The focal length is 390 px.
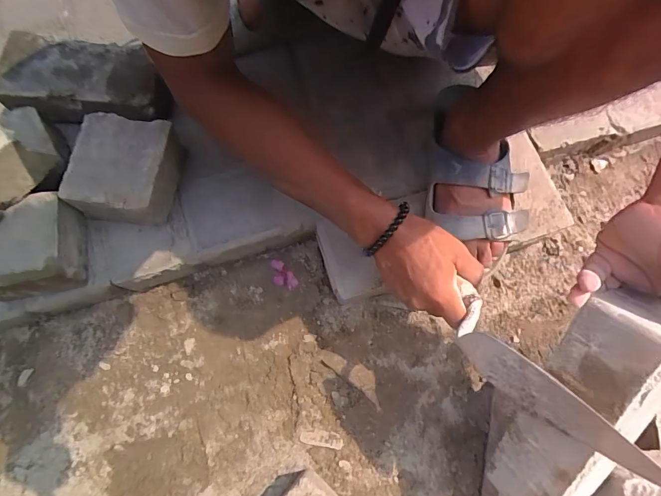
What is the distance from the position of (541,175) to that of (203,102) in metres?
0.431

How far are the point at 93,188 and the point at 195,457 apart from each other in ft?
1.126

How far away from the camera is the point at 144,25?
1.034ft

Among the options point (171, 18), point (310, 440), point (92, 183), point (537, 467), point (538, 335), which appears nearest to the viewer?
point (171, 18)

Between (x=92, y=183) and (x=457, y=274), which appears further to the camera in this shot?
(x=92, y=183)

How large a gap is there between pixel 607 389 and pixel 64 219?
0.550 metres

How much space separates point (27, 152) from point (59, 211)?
0.221 feet

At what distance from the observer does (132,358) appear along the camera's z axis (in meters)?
0.515

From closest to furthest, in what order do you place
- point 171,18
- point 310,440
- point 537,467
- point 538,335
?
point 171,18 < point 537,467 < point 310,440 < point 538,335

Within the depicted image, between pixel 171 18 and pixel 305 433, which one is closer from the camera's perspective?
pixel 171 18

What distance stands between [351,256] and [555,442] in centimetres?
27.5

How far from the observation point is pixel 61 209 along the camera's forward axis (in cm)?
44.3

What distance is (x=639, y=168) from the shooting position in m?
0.594

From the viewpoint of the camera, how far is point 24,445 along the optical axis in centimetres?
47.2

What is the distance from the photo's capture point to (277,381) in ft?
1.667

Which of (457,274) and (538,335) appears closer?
(457,274)

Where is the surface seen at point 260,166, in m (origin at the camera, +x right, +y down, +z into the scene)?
(-0.072, -0.084, 0.403)

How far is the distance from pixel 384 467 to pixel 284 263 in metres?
0.287

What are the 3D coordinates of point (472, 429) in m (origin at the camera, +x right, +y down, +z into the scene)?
(0.179, 0.228, 0.492)

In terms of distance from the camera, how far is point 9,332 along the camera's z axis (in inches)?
19.71

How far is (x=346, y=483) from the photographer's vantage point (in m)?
0.472

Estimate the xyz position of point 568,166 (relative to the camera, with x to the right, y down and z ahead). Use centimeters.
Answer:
(35.6, -12.1, 58.5)

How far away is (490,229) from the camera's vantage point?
0.454m
